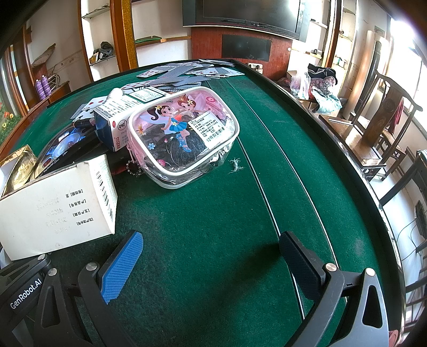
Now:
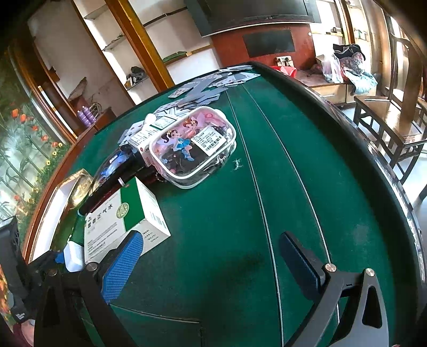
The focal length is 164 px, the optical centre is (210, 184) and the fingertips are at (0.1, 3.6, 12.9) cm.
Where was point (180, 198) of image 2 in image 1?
[160, 201]
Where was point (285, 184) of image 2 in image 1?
[292, 193]
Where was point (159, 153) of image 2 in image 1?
[143, 132]
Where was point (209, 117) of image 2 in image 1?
[211, 101]
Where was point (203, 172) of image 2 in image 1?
[198, 169]
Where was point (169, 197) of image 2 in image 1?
[142, 199]
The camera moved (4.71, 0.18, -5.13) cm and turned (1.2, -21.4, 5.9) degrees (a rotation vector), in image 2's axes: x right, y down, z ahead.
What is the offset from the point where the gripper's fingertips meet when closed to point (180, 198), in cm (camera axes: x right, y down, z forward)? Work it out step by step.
Match in image 1: (160, 201)
Lens distortion: small
With the camera's turn undone = (160, 201) rotated by (-1.2, 21.4, -5.9) degrees = (225, 206)
Parallax in x = 225 - 180 = 45 px
Pixels from centre = 225 - 210 = 15 px
Depth = (focal length * move right - pixels from centre * move ahead) / parallax = (164 * 4.71 - 15 * (-5.13)) / 45 = (772.44 - (-76.95)) / 45 = 849.39 / 45 = 18.9 cm
Right of the camera ≈ -3.6 cm
Down from the camera ≈ 1.7 cm
From the fingertips = (right, down, depth) - fingertips = (-3.6, 1.7, 18.9) - (0.1, 3.6, 12.9) = (-3.7, -1.9, 6.0) cm
Between the fingers? no
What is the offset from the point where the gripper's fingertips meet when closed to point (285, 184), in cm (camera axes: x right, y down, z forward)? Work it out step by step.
Match in image 1: (292, 193)
Lens distortion: small
With the camera's turn undone = (292, 193) rotated by (-1.2, 21.4, -5.9) degrees = (393, 185)
Parallax in x = 393 - 285 = 108 px
Pixels from centre = 393 - 210 = 183 px
Depth = (focal length * move right - pixels from centre * move ahead) / parallax = (164 * 4.71 - 183 * (-5.13)) / 108 = (772.44 - (-938.79)) / 108 = 1711.23 / 108 = 15.8 cm
Right of the camera ≈ 7.8 cm
Down from the camera ≈ 0.0 cm
From the fingertips = (right, down, depth) - fingertips = (7.8, 0.0, 15.8) - (0.1, 3.6, 12.9) = (7.7, -3.6, 2.9) cm
Between the fingers? no
